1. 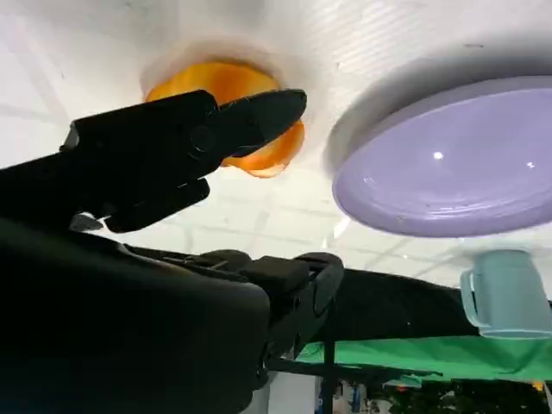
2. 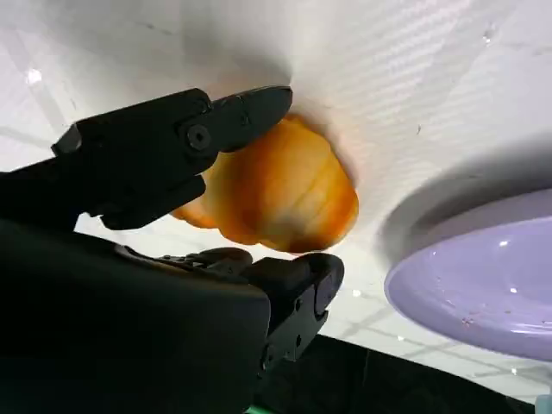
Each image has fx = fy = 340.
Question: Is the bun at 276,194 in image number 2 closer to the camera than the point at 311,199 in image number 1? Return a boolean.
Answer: true

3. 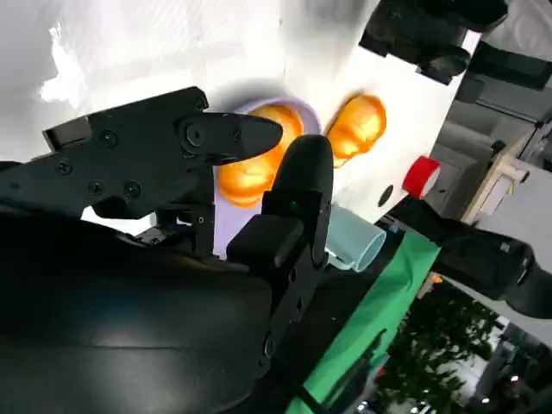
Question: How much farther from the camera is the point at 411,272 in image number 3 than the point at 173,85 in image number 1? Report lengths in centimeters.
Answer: 94.6 cm

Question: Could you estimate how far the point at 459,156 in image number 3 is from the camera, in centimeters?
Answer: about 216.7 cm

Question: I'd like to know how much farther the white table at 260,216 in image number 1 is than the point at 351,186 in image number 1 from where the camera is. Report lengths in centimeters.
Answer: about 10.3 cm

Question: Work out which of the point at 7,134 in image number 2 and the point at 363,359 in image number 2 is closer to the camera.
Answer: the point at 7,134 in image number 2

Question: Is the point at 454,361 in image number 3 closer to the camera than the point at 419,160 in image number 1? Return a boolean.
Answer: false

